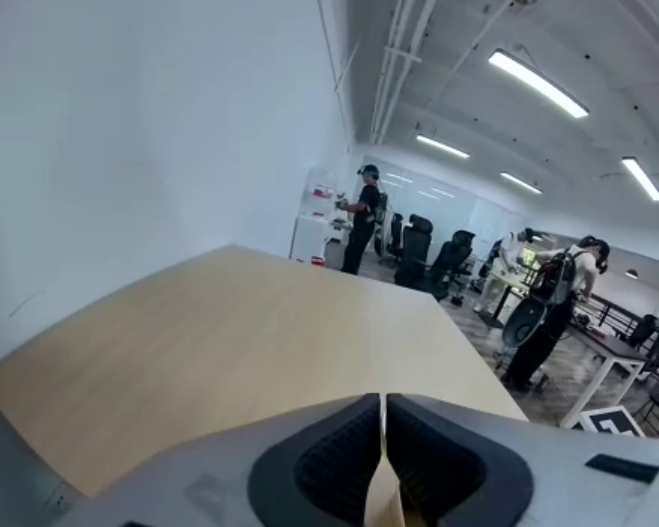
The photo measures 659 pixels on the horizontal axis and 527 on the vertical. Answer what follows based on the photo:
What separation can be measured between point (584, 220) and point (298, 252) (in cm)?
512.6

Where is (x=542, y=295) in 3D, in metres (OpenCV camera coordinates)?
(1.590, 0.219, 1.244)

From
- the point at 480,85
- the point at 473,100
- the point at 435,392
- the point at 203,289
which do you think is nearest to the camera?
the point at 435,392

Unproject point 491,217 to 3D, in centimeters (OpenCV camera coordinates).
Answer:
(333.1, -104.5, 399.1)

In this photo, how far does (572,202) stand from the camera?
2956mm

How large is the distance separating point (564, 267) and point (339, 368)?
175.4cm

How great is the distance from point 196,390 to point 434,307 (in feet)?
2.690

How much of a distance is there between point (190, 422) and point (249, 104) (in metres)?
1.005

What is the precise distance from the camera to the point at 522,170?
11.722 ft

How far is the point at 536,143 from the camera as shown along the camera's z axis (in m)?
2.986

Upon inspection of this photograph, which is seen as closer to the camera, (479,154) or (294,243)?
(294,243)

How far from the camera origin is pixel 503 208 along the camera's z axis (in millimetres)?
3874

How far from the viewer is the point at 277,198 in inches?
57.78

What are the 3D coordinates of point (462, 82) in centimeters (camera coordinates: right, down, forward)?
(187.0, -286.4, 262.7)

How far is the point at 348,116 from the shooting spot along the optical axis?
2.890 m

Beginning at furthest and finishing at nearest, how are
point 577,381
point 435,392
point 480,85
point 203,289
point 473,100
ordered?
point 473,100, point 480,85, point 577,381, point 203,289, point 435,392

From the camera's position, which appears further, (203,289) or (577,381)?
(577,381)

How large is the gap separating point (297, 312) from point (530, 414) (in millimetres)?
1871

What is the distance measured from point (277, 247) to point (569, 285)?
7.153 feet

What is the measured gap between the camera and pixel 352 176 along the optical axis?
4658 millimetres

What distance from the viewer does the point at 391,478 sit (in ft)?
0.672

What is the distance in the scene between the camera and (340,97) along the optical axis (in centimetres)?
211.1

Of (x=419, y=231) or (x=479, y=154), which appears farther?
(x=479, y=154)
